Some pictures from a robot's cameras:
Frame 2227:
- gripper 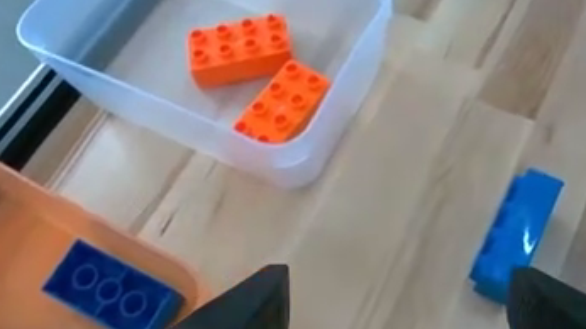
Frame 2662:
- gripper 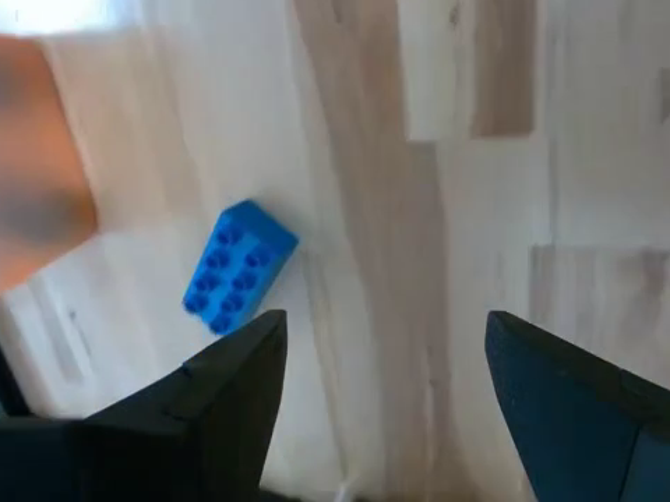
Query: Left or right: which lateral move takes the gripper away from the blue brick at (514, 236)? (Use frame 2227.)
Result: left
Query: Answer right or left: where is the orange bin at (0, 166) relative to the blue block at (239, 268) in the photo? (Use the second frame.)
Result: left
